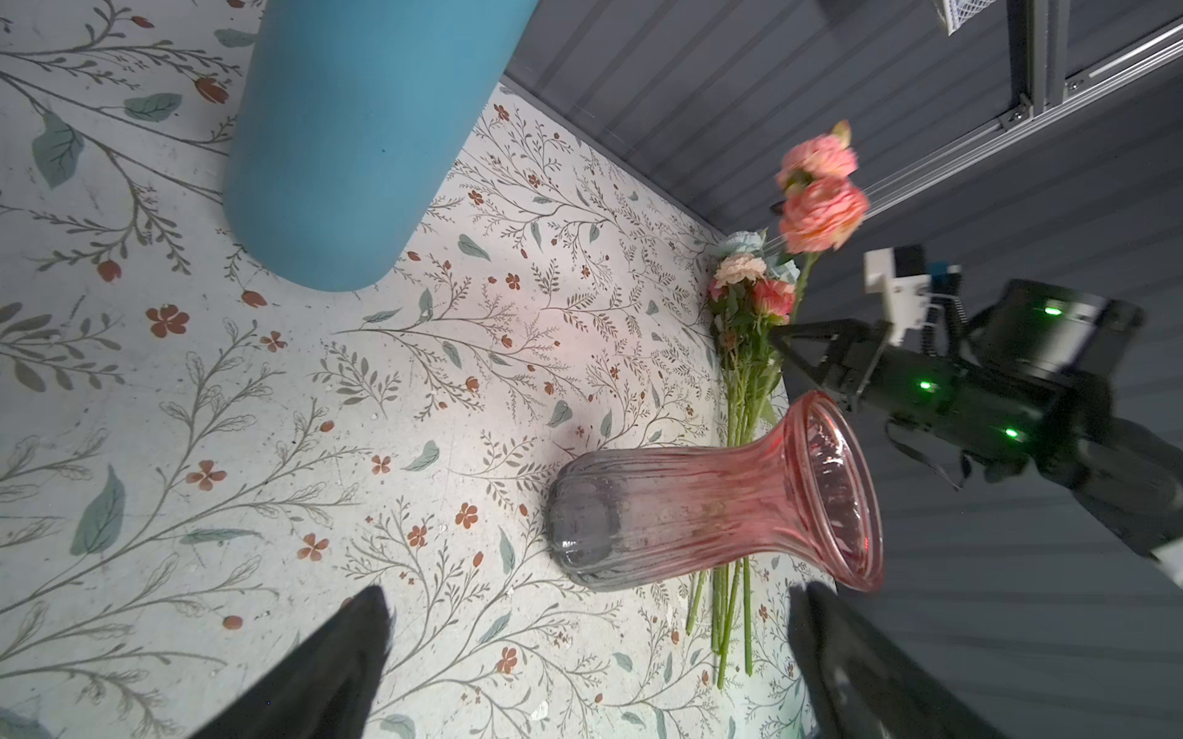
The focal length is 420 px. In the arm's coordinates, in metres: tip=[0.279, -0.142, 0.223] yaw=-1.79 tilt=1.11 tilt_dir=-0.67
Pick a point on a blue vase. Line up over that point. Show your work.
Blue vase: pixel (371, 78)
Going straight down, the gripper lands at: (339, 605)
Error right in the image: about -0.071 m (measured in the arm's xy plane; from this camera angle, the point appears right of the landing spot)
Error up in the image: about 0.164 m
Image right, in the arm's axes = (cos(yaw), sin(yaw)) = (cos(-1.79), sin(-1.79)) = (-0.217, -0.976)
Image up, in the arm's axes = (-sin(yaw), cos(yaw)) = (0.976, -0.217)
Move = error right * image right + error up * image up = -0.071 * (-0.217, -0.976) + 0.164 * (0.976, -0.217) = (0.175, 0.034) m
Target = tip + move = (0.279, -0.142) + (0.175, 0.034) = (0.454, -0.108) m
Distance to move = sqrt(0.175^2 + 0.034^2) = 0.178 m
Already lined up (within 0.02 m)? 0.178 >= 0.02, so no
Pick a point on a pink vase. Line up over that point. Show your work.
Pink vase: pixel (655, 514)
Going straight down, the gripper lands at: (339, 605)
Error right in the image: about 0.146 m
Error up in the image: about 0.048 m
Image right, in the arm's axes = (cos(yaw), sin(yaw)) = (cos(-1.79), sin(-1.79)) = (-0.217, -0.976)
Image up, in the arm's axes = (-sin(yaw), cos(yaw)) = (0.976, -0.217)
Move = error right * image right + error up * image up = 0.146 * (-0.217, -0.976) + 0.048 * (0.976, -0.217) = (0.015, -0.153) m
Target = tip + move = (0.279, -0.142) + (0.015, -0.153) = (0.294, -0.295) m
Distance to move = sqrt(0.015^2 + (-0.153)^2) = 0.154 m
Already lined up (within 0.02 m)? 0.154 >= 0.02, so no
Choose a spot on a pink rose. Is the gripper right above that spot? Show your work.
Pink rose: pixel (827, 209)
Going straight down, the gripper lands at: (339, 605)
Error right in the image: about 0.297 m
Error up in the image: about 0.318 m
Image right, in the arm's axes = (cos(yaw), sin(yaw)) = (cos(-1.79), sin(-1.79)) = (-0.217, -0.976)
Image up, in the arm's axes = (-sin(yaw), cos(yaw)) = (0.976, -0.217)
Move = error right * image right + error up * image up = 0.297 * (-0.217, -0.976) + 0.318 * (0.976, -0.217) = (0.246, -0.359) m
Target = tip + move = (0.279, -0.142) + (0.246, -0.359) = (0.525, -0.501) m
Distance to move = sqrt(0.246^2 + (-0.359)^2) = 0.435 m
Lined up (within 0.02 m)? 0.435 >= 0.02, so no
